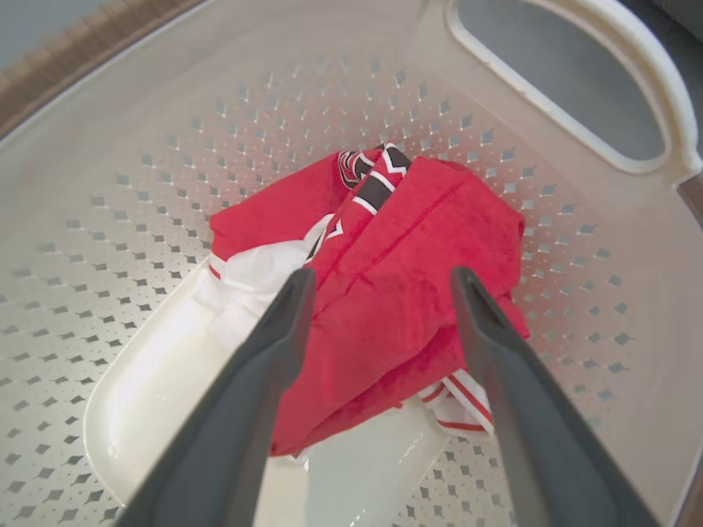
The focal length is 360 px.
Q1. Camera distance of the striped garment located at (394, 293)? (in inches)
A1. It's roughly 5.7 in from the lens.

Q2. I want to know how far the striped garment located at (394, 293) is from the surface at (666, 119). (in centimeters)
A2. I get 11.2 cm.

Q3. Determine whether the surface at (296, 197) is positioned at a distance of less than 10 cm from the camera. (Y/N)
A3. N

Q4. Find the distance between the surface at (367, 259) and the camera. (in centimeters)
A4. 15.1 cm, roughly.

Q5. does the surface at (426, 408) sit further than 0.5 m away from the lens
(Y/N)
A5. N

